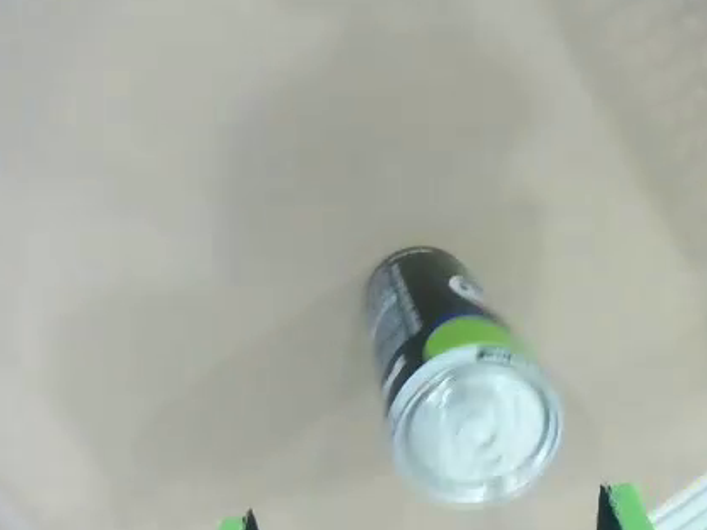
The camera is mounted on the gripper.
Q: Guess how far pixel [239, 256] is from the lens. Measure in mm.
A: 303 mm
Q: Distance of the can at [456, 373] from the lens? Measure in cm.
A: 18.3 cm
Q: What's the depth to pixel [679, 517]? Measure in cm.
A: 53.7 cm
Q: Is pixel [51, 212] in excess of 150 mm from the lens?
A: Yes
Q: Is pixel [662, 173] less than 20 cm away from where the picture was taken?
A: No
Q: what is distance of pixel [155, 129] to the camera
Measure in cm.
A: 28.2 cm
